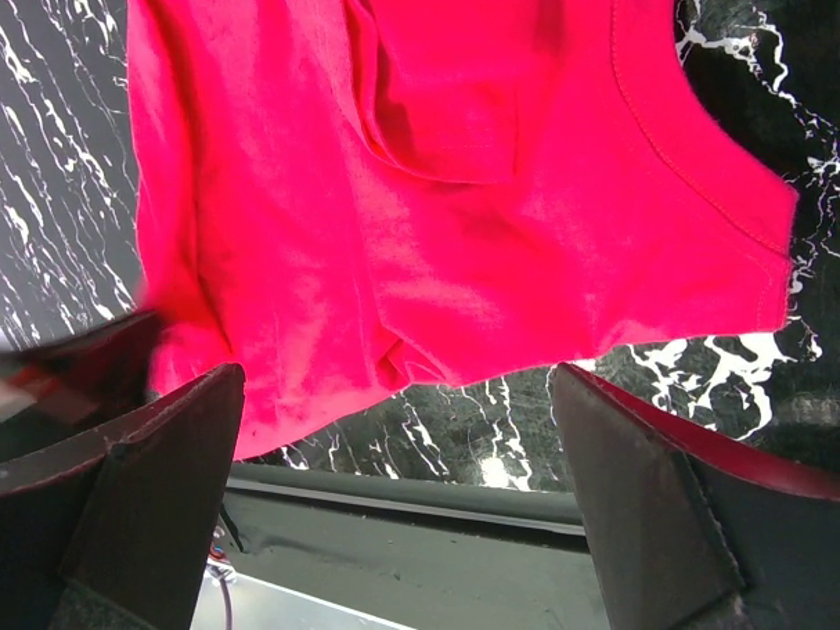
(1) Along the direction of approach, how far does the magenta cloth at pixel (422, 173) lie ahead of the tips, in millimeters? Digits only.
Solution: 106
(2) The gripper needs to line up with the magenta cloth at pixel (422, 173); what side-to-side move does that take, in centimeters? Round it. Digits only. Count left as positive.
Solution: -1
